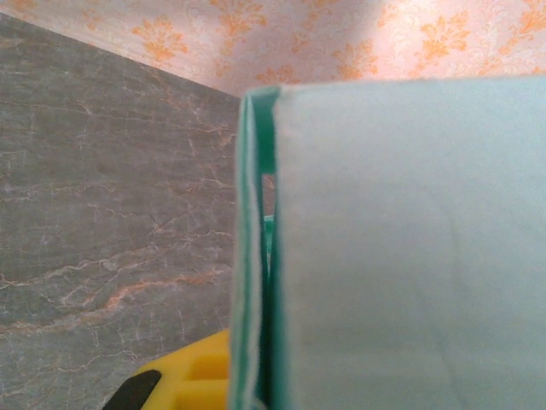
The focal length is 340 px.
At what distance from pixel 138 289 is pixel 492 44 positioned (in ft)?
1.43

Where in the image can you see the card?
(401,257)

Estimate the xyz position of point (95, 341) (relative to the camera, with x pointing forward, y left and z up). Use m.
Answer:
(0.221, 0.115, -0.090)

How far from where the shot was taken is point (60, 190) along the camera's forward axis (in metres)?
0.27

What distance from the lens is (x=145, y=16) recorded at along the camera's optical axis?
35.2 cm

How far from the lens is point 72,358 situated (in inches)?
8.32

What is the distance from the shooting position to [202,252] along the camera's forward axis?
0.29m

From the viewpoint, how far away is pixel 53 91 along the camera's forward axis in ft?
1.05

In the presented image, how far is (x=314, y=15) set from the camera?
34.7cm

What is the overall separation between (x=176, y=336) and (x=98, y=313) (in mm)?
56

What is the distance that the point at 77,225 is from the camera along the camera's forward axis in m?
0.26

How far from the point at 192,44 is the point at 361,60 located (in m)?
0.19

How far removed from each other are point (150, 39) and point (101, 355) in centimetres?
32.2

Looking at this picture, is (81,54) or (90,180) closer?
(90,180)

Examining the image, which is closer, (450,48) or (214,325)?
(214,325)

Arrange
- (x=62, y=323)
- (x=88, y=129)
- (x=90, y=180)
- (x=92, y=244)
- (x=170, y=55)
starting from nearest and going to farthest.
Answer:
1. (x=62, y=323)
2. (x=92, y=244)
3. (x=90, y=180)
4. (x=88, y=129)
5. (x=170, y=55)

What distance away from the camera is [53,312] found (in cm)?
22.1

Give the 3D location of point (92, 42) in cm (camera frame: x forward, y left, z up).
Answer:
(37.4, 19.8, 18.4)
